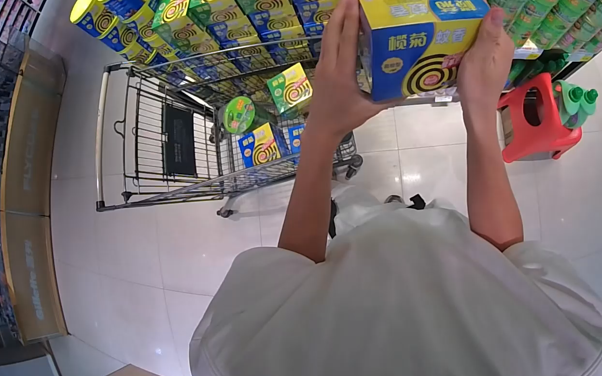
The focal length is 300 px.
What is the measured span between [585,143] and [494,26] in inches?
69.62

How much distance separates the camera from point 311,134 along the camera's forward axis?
0.366m

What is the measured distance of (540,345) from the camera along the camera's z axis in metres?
0.171

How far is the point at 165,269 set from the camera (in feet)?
5.699

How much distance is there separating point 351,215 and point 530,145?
1.074 meters

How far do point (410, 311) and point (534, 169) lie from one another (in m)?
1.564

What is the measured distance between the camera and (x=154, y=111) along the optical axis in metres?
0.957

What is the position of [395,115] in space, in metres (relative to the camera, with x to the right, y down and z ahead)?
(0.499, -0.387, 1.498)

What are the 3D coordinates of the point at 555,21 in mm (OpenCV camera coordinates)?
(842, -558, 610)

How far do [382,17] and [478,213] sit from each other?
28.1 centimetres

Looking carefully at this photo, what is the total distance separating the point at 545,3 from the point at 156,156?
1383 mm

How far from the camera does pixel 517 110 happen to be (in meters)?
1.069

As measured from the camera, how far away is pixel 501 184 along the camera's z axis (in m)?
0.307

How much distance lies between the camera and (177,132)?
40.25 inches

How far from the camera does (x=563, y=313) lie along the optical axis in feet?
0.624

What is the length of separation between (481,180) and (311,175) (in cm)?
21.7

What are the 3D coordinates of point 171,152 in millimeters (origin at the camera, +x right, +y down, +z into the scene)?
(-470, -109, 991)

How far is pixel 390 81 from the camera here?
0.287 meters
